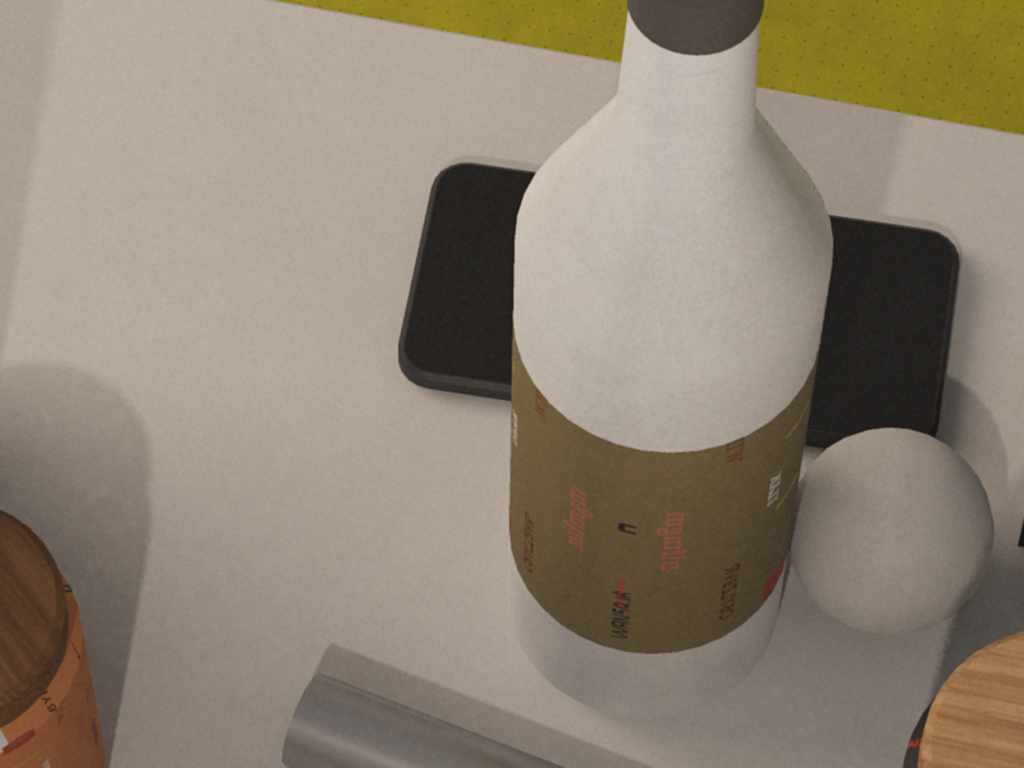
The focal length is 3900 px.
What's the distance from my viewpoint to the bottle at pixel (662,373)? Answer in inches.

35.9 inches

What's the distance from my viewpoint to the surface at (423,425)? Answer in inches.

44.1 inches

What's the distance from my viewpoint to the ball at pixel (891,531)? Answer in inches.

41.1 inches

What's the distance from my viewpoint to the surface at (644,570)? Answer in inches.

39.3 inches

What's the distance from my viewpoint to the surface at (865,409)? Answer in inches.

43.9 inches

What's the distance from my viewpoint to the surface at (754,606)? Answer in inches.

41.0 inches

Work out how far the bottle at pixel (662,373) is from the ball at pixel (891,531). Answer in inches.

6.0 inches

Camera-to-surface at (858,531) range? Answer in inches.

41.2 inches

